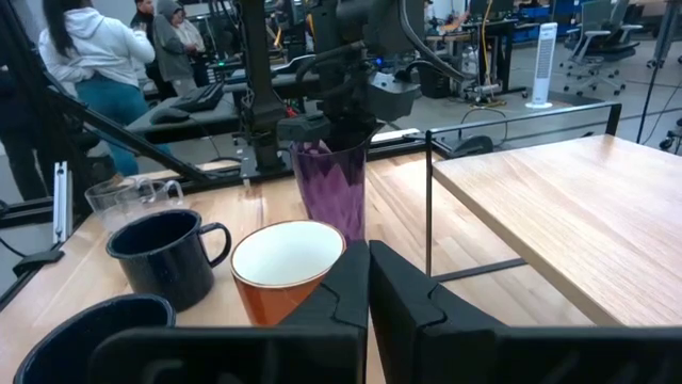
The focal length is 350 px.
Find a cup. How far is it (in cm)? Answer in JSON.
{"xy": [166, 273], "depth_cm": 37.4}
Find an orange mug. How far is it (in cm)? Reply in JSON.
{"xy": [285, 256], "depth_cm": 27.7}
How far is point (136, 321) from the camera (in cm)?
29.9
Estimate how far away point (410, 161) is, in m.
0.74
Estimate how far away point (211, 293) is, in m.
0.42
